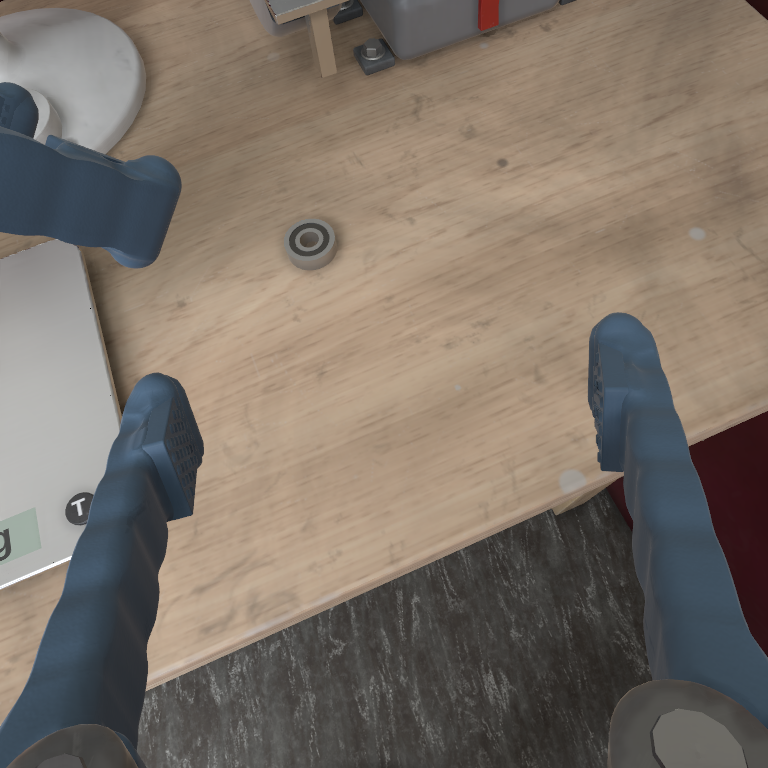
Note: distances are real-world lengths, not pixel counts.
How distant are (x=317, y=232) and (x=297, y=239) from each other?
1.4 centimetres

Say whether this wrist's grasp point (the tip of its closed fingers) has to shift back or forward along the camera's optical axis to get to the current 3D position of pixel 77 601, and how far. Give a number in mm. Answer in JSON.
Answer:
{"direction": "back", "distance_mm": 78}

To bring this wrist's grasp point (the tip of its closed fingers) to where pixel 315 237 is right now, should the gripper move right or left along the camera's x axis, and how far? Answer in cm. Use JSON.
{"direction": "left", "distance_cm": 4.8}

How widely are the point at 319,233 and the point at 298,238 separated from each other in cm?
1.5

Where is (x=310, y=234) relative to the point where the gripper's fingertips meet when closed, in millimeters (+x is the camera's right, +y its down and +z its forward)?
(-51, -104, 201)

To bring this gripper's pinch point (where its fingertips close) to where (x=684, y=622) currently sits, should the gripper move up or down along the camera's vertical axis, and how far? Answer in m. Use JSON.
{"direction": "down", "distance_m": 0.033}

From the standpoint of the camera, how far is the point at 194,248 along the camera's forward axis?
0.39 metres

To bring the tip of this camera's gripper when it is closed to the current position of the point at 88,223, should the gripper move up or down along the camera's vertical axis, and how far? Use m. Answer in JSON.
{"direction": "up", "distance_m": 0.044}

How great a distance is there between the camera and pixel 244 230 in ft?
1.29

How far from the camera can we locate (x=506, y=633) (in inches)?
42.22

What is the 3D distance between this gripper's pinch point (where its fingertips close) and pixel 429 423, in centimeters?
15.4

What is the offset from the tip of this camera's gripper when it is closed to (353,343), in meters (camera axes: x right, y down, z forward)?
(-0.020, -0.027, 0.175)

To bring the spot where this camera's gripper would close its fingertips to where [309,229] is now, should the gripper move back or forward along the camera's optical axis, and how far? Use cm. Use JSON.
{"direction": "forward", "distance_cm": 19.9}

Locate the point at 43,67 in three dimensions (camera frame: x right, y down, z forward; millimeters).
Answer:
(-264, -245, 426)

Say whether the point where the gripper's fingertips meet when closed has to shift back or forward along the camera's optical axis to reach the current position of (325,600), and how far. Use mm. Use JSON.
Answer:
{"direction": "forward", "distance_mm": 117}

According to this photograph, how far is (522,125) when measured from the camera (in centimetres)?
41.3

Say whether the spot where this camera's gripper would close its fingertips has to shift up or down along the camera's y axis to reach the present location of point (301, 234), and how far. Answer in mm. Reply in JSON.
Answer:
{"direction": "up", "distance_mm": 103}

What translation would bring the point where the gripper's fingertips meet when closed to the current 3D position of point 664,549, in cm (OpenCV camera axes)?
(4.5, 2.6, -8.7)

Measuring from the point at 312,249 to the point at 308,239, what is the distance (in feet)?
0.06

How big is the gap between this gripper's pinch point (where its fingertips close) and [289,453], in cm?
16.4
